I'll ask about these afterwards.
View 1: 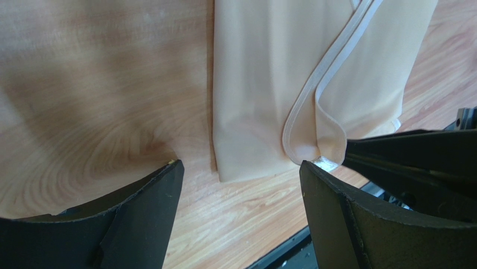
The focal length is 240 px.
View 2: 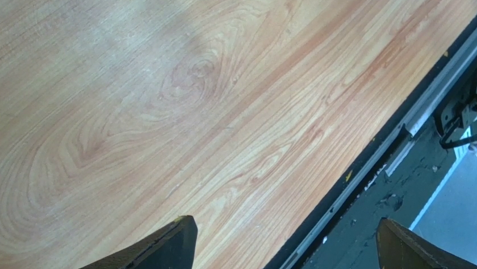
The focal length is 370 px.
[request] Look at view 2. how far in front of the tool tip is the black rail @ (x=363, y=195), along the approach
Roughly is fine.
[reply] 16 centimeters
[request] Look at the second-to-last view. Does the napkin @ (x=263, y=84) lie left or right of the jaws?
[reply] right
